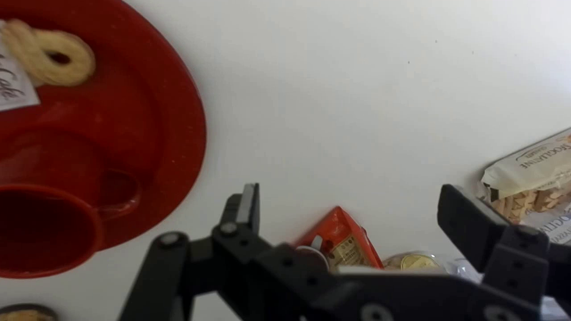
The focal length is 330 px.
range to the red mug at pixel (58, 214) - 285 millimeters
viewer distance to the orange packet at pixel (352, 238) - 403 millimeters
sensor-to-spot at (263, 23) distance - 283 millimeters
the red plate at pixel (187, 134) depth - 304 millimeters
